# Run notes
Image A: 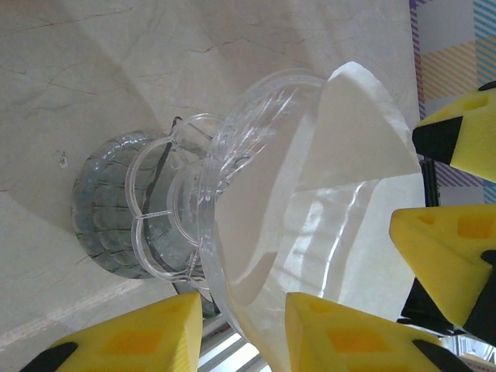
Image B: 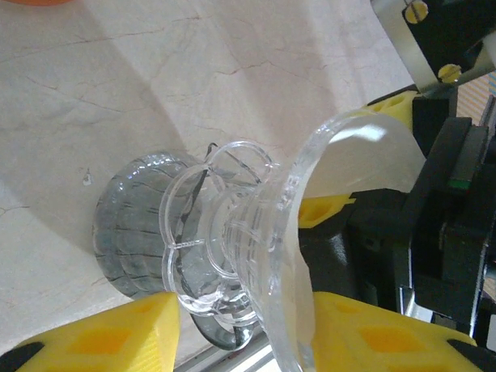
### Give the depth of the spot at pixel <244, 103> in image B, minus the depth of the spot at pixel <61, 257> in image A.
84 mm

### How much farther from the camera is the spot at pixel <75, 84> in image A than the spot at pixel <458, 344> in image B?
157 mm

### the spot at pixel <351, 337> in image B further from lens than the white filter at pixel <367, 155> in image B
nope

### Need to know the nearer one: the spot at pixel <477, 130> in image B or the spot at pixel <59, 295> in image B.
the spot at pixel <477, 130> in image B

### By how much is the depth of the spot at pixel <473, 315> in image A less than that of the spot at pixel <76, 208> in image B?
108 mm

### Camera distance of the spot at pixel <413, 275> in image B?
102 mm

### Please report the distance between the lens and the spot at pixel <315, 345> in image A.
62 mm

